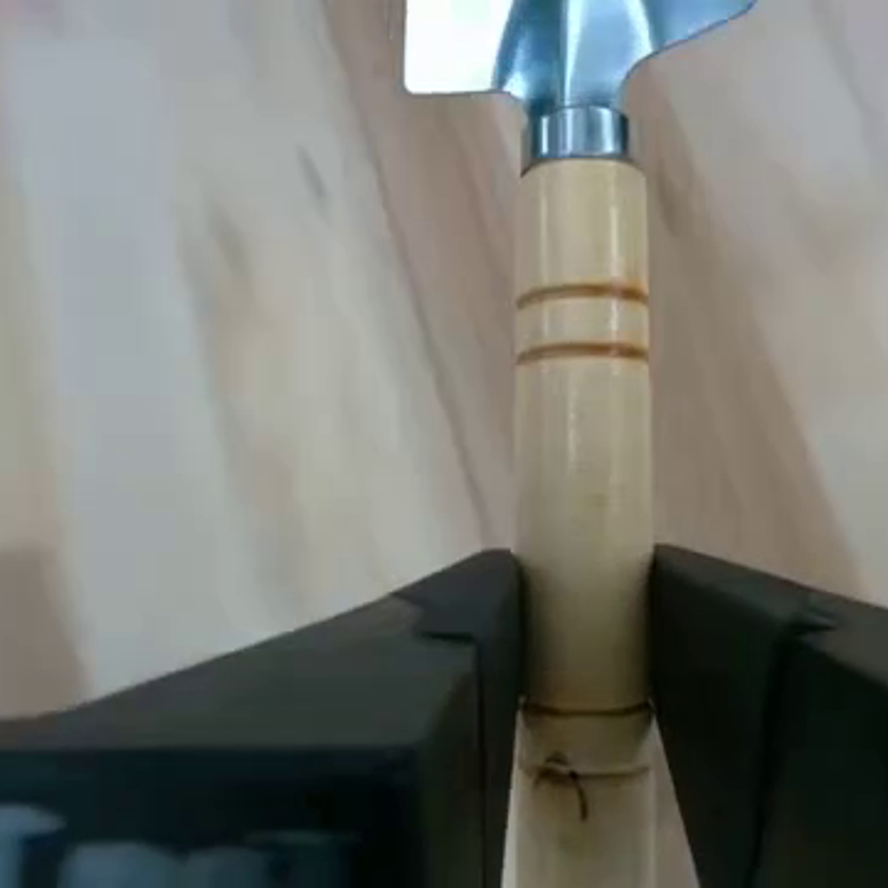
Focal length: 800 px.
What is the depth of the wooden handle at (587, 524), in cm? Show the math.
Physical span ≈ 1.6 cm
Edge pixels: (519, 524), (652, 524)
Span in the image = 652 - 519 = 133 px
Distance = focal length * physical span / span in the image = 800 * 1.6 / 133 = 9.6 cm
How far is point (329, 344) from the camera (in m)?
0.189
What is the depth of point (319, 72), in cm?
20.5
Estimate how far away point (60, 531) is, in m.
0.184
